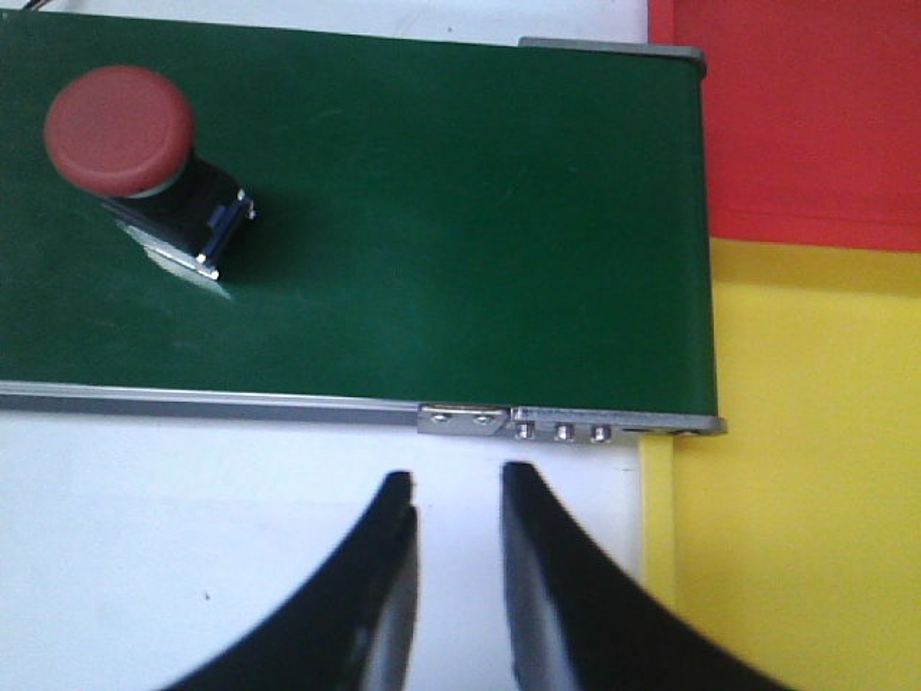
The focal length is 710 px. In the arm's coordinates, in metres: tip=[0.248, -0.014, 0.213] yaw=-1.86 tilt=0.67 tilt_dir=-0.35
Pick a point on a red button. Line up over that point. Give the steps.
Red button: pixel (120, 125)
Where the gripper would land: (452, 546)
Error right in the picture ≈ -0.087 m
Error up in the picture ≈ 0.102 m
Picture right, in the arm's axes = (cos(yaw), sin(yaw)) = (cos(-1.86), sin(-1.86)) = (-0.285, -0.958)
Picture up, in the arm's axes = (-sin(yaw), cos(yaw)) = (0.958, -0.285)
Move = error right · picture right + error up · picture up = -0.087 · (-0.285, -0.958) + 0.102 · (0.958, -0.285) = (0.123, 0.054) m
Goal = tip + move = (0.248, -0.014) + (0.123, 0.054) = (0.371, 0.040) m
Length of the move = √(0.123² + 0.054²) = 0.134 m
Lined up before the move (within 0.02 m)? 0.134 ≥ 0.02, so no
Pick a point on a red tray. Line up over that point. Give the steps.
Red tray: pixel (813, 79)
Where the gripper would land: (452, 546)
Error right in the picture ≈ 0.193 m
Error up in the picture ≈ 0.231 m
Picture right, in the arm's axes = (cos(yaw), sin(yaw)) = (cos(-1.86), sin(-1.86)) = (-0.285, -0.958)
Picture up, in the arm's axes = (-sin(yaw), cos(yaw)) = (0.958, -0.285)
Move = error right · picture right + error up · picture up = 0.193 · (-0.285, -0.958) + 0.231 · (0.958, -0.285) = (0.166, -0.251) m
Goal = tip + move = (0.248, -0.014) + (0.166, -0.251) = (0.414, -0.265) m
Length of the move = √(0.166² + (-0.251)²) = 0.301 m
Lined up before the move (within 0.02 m)? 0.301 ≥ 0.02, so no
